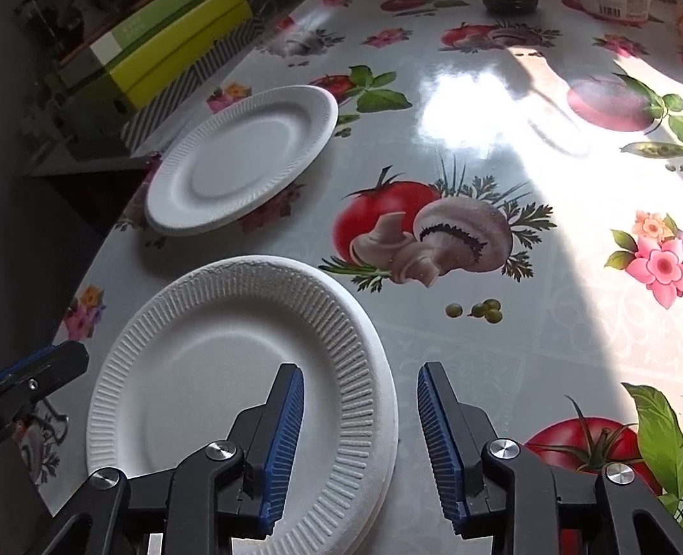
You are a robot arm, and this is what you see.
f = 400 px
Q: Give the depth of the point at (358, 56) relative to the camera. (Unit: cm)
A: I'd estimate 36.0cm.
Q: Find the depth of the point at (95, 220). (Unit: cm)
A: Approximately 93.6cm.
Q: Need depth of the point at (200, 219) from the camera. (Unit: cm)
A: 25.4cm from the camera.
